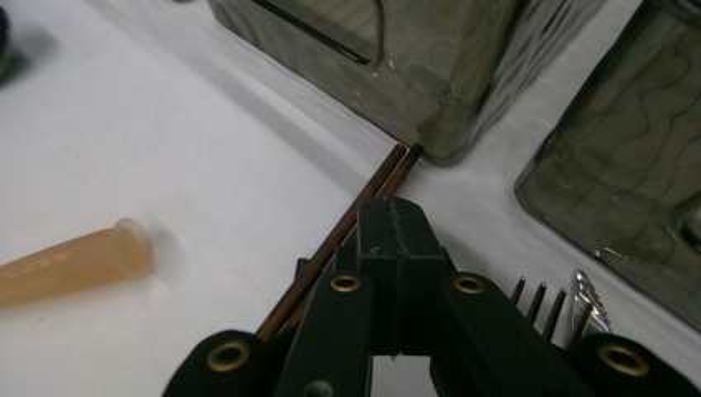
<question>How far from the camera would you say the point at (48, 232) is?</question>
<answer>The camera is 5.4 inches from the point at (48, 232).</answer>
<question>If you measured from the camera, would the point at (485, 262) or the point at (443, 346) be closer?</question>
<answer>The point at (443, 346), I think.</answer>
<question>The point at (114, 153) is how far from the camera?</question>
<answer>Roughly 6.0 inches from the viewpoint.</answer>
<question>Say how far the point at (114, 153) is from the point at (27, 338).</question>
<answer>~2.9 inches</answer>
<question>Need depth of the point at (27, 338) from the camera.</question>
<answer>I'd say 4.7 inches.</answer>
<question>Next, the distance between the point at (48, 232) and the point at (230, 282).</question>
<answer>Roughly 3.0 inches.</answer>
